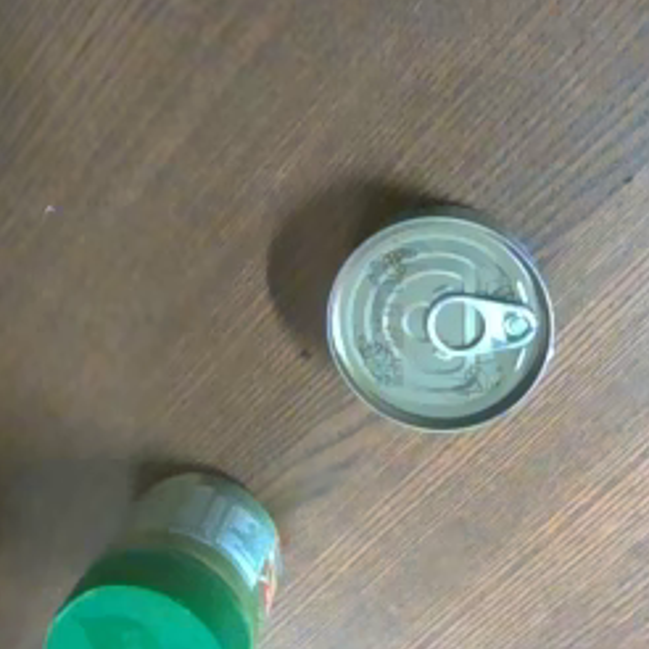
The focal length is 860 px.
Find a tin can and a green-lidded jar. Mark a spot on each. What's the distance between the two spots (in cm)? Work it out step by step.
Tin can: at (439, 312), depth: about 29.1 cm
Green-lidded jar: at (156, 623), depth: about 27.4 cm
Offset across the image: about 13.6 cm
Depth offset = 29.1 - 27.4 = 1.7 cm
Straight-line distance = sqrt(offset across the image^2 + depth offset^2) = sqrt(13.6^2 + 1.7^2) = 13.7 cm
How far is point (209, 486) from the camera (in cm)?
34.0
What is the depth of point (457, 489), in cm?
33.3
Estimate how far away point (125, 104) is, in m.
0.334
